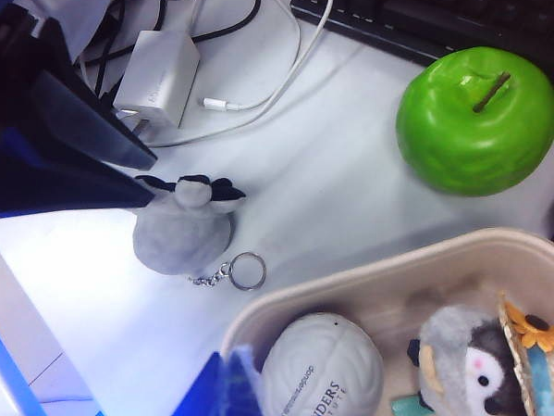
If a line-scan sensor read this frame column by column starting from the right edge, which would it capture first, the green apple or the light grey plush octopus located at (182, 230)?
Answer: the green apple
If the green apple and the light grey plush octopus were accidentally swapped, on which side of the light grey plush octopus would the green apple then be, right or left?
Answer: left
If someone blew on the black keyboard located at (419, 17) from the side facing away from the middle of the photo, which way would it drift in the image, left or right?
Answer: left
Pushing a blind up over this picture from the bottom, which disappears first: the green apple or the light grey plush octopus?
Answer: the light grey plush octopus
